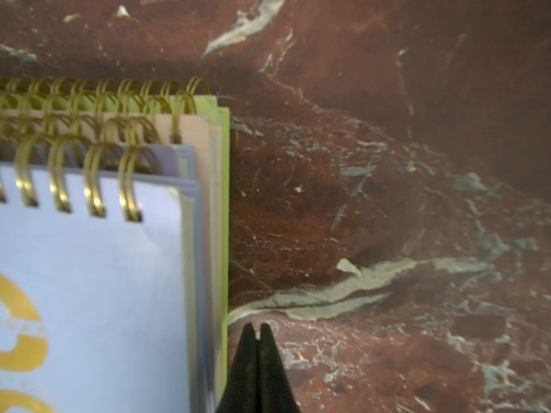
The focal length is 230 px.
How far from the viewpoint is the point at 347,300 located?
0.111 meters

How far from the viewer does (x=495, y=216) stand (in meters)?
0.098

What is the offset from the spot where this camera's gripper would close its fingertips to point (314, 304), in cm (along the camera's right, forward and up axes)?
(2.6, 1.7, 0.6)

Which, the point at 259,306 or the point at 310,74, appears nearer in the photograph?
the point at 310,74

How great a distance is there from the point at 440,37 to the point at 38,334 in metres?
0.157

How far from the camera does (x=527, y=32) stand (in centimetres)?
8.2

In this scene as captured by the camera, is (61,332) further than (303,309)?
No

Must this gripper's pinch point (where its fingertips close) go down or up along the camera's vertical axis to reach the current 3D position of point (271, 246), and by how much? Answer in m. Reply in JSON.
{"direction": "up", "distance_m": 0.032}

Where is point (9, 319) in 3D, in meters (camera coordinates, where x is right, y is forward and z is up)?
(-0.081, 0.064, -0.032)

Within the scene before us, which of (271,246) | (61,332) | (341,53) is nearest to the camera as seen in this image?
(61,332)

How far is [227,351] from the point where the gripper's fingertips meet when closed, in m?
0.039

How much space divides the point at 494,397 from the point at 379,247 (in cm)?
9.1

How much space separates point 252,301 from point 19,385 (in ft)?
0.284

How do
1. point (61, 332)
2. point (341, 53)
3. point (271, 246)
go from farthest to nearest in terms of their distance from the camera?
point (271, 246) → point (341, 53) → point (61, 332)

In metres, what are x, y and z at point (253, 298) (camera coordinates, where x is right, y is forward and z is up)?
(-0.011, 0.113, -0.042)

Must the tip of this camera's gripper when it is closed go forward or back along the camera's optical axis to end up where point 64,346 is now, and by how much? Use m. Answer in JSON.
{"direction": "back", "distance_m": 0.030}

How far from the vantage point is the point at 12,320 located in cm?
6.4

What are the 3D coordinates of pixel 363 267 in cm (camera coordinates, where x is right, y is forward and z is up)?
(3.8, 10.6, -2.5)

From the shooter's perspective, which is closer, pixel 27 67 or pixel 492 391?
pixel 27 67

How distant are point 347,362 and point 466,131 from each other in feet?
0.353

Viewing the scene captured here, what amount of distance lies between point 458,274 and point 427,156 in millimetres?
50

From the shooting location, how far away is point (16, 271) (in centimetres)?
5.9

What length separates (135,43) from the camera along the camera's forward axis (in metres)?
0.086

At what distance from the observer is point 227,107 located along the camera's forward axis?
0.091 meters

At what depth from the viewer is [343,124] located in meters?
0.091

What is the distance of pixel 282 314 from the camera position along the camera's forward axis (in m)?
0.115

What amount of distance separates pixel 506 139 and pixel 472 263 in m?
0.046
